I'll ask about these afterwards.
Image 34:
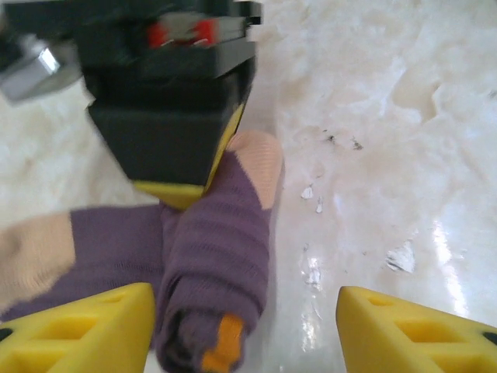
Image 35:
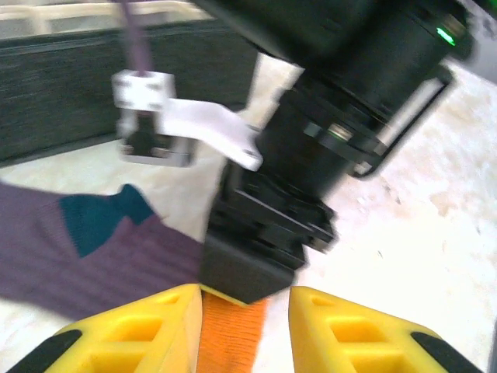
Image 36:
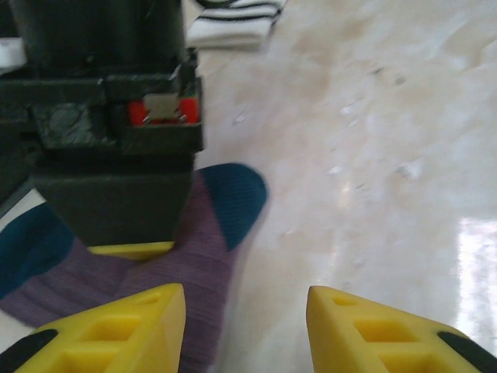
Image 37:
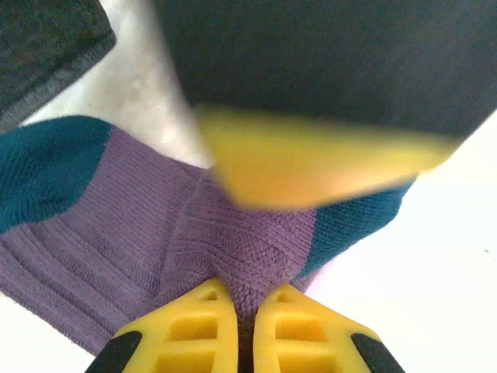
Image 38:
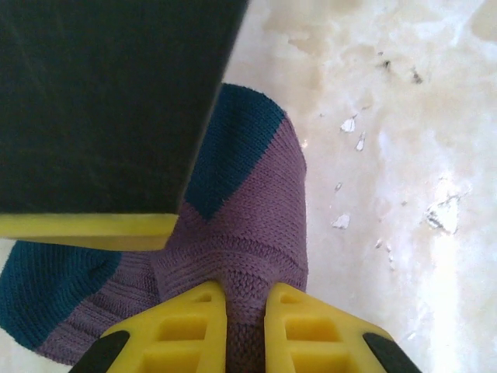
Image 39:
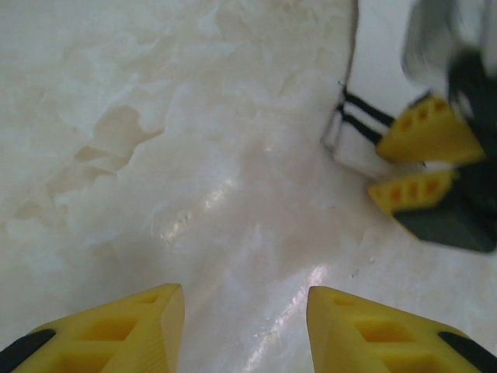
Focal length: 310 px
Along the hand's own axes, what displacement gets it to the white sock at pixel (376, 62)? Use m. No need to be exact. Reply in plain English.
Roughly 0.10 meters right, 0.06 meters up and 0.19 meters forward.
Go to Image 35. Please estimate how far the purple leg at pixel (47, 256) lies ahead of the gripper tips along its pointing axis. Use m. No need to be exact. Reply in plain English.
Something like 0.10 meters.
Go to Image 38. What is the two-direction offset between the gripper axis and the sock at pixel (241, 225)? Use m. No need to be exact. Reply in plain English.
Move the gripper 0.00 meters left and 0.02 meters up.
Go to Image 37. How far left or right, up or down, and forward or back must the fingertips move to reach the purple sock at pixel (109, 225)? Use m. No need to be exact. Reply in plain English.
Estimate: 0.06 meters left, 0.00 meters up and 0.03 meters forward.
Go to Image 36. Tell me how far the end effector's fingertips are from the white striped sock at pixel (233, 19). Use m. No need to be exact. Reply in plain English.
0.25 meters from the fingertips.
